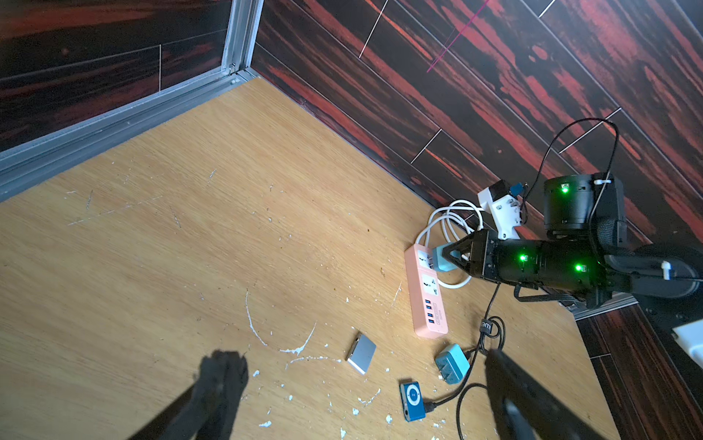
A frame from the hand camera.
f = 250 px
- lateral delta fingertips to the pink power strip
Roughly is fine.
- 12 cm right
- Should the TCP slide left or right to align with the teal adapter?
- right
- What's the vertical misalignment between the gripper heading and the teal adapter, seen in the wrist cam? Roughly is fine.
- 27 cm down
- What's the remaining forward stroke to the pink power strip? Roughly is fine.
- 27 cm
- Give the depth of the teal adapter relative to the camera. Roughly is fine.
- 38 cm
